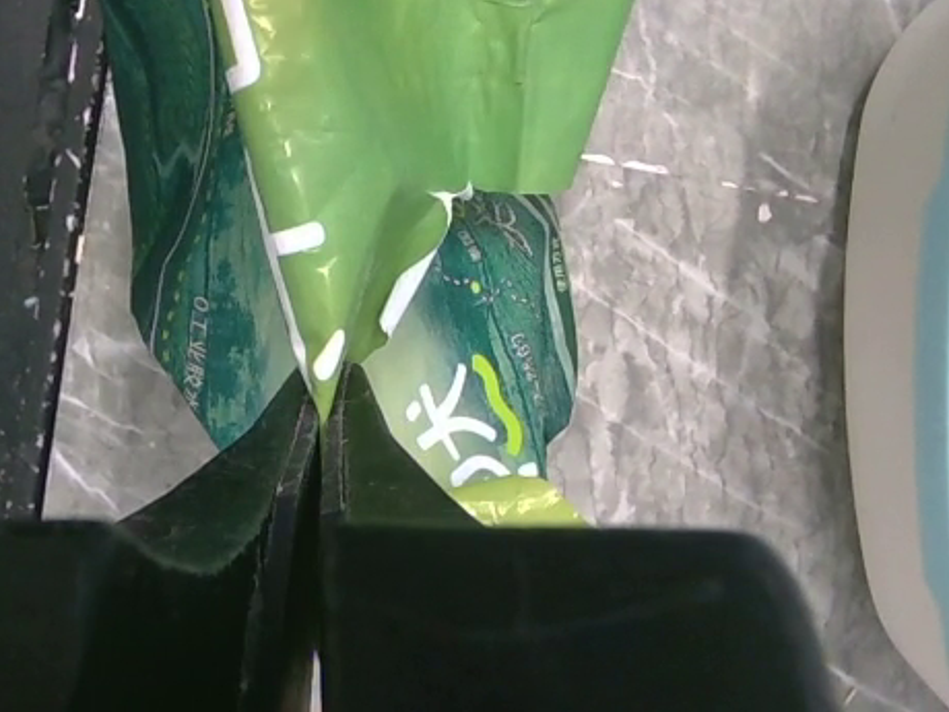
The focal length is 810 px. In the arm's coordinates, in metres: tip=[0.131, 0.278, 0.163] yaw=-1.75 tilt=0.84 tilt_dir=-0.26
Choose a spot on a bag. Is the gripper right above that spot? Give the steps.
Bag: at (405, 23)
Going straight down, the gripper lands at: (309, 320)
Offset right in the picture ≈ 0.012 m
Offset up in the picture ≈ 0.062 m
Picture right, in the arm's axes = (cos(yaw), sin(yaw)) = (cos(-1.75), sin(-1.75)) = (-0.178, -0.984)
Picture up, in the arm's axes = (-sin(yaw), cos(yaw)) = (0.984, -0.178)
Move = offset right × picture right + offset up × picture up = 0.012 × (-0.178, -0.984) + 0.062 × (0.984, -0.178) = (0.059, -0.023) m
Target = tip + move = (0.131, 0.278) + (0.059, -0.023) = (0.190, 0.255) m
Distance to move = √(0.059² + (-0.023)²) = 0.063 m
Lined up (within 0.02 m)? 0.063 ≥ 0.02, so no
